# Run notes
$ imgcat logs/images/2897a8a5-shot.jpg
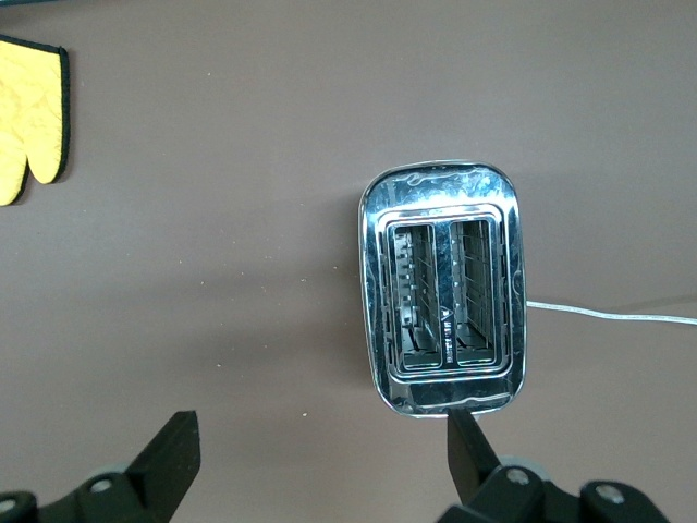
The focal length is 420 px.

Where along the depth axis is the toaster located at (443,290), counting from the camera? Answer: 15.7 in
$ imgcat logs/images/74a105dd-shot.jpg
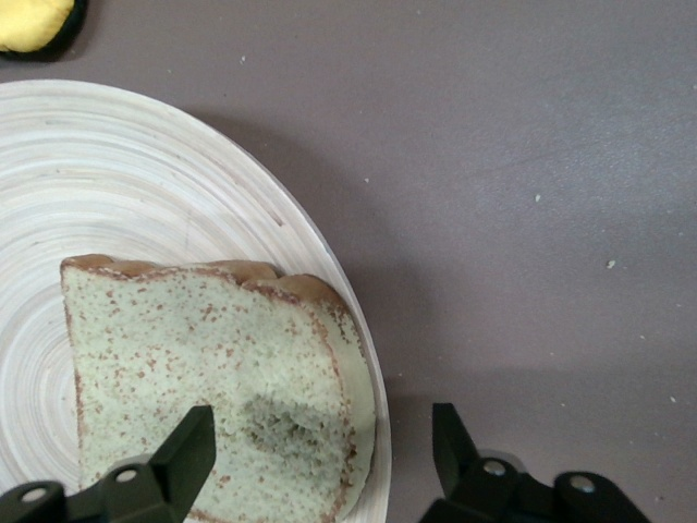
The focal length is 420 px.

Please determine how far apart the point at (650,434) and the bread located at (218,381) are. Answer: 7.4 in
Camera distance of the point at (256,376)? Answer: 6.4 in
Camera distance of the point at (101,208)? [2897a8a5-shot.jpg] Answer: 23.3 in
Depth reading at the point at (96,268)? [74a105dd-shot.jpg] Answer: 7.2 in
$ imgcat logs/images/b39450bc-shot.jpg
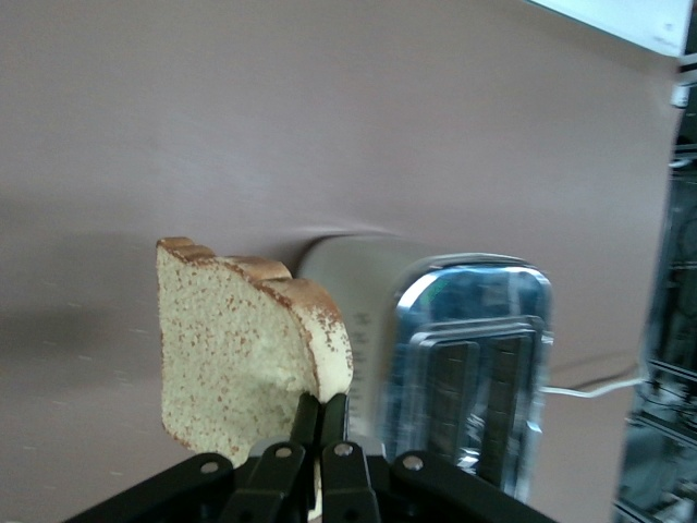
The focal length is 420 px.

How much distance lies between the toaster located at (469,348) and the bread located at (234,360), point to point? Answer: 6.6 in
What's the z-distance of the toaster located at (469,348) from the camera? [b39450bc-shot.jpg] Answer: 11.2 in
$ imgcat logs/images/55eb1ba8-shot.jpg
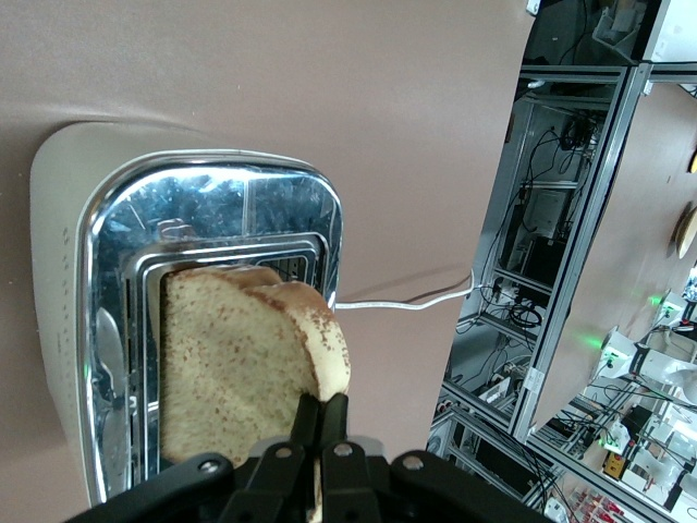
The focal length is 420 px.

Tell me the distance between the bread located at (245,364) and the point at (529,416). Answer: 57.3 in
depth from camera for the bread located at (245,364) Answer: 6.7 in
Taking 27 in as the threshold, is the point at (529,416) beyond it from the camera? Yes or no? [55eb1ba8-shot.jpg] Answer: yes
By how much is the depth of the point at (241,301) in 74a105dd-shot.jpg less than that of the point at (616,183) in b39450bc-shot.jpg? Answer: 18.4 in
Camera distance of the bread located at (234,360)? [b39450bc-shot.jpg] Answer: 7.0 in
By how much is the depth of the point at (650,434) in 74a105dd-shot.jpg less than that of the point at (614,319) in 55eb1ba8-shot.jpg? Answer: 60.4 in
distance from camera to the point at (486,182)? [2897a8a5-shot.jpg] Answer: 15.3 in
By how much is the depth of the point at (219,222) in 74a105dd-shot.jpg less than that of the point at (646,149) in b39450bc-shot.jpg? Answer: 18.3 in
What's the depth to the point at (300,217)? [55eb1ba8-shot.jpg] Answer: 9.6 in
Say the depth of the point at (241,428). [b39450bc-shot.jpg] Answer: 7.2 in
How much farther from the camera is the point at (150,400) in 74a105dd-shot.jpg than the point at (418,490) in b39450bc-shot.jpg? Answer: 3.1 in
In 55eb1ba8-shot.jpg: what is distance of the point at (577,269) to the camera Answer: 48.2 in
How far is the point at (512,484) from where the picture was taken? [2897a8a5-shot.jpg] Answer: 4.0 in
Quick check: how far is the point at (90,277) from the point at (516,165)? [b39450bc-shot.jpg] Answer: 18.8 in
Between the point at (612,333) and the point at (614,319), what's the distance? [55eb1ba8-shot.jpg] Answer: 3.5 in
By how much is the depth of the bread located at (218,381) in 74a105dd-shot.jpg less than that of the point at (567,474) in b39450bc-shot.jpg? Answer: 20.0 in
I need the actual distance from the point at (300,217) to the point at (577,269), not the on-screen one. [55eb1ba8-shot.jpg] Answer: 47.3 in
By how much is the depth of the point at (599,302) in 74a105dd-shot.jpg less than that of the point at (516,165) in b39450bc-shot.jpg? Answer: 13.5 in
